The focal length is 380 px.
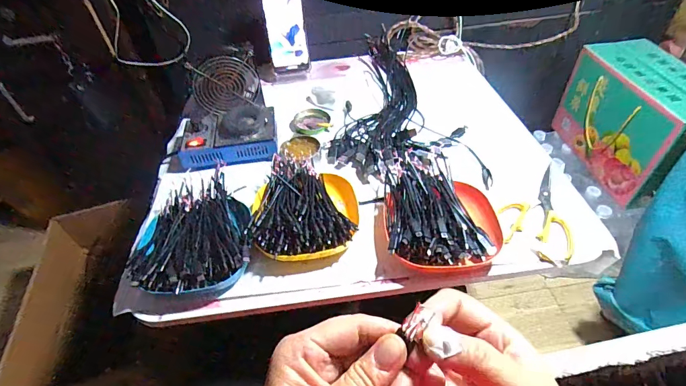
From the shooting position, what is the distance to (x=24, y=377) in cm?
101.5

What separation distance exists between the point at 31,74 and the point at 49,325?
66.4 centimetres

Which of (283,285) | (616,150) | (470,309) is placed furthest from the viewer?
(616,150)

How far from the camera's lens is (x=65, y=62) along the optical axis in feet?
2.52

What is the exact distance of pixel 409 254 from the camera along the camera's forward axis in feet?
1.42

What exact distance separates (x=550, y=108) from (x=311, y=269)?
88.2cm

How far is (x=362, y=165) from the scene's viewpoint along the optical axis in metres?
0.59

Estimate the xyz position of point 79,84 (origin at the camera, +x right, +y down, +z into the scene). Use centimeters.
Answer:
(-55.6, -22.9, 80.6)

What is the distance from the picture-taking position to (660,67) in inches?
32.37

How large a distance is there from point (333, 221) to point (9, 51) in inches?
31.31

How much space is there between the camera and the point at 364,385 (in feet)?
0.65

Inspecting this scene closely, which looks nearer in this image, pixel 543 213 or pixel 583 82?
pixel 543 213

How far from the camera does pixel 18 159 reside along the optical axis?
1030 mm

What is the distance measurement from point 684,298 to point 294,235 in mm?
684

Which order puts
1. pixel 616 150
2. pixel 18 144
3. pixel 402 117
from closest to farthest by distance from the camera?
pixel 402 117 < pixel 616 150 < pixel 18 144

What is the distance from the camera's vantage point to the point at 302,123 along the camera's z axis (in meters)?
0.68

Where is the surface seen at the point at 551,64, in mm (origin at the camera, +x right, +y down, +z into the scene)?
(522, -323, 956)

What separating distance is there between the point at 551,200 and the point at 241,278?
0.42 metres

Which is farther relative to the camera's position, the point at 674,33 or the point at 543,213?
the point at 674,33

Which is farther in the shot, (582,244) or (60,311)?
(60,311)

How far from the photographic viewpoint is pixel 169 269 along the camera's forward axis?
424mm

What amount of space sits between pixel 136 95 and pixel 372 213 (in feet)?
2.20

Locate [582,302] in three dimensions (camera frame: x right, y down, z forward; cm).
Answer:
(59.9, 27.3, 95.3)
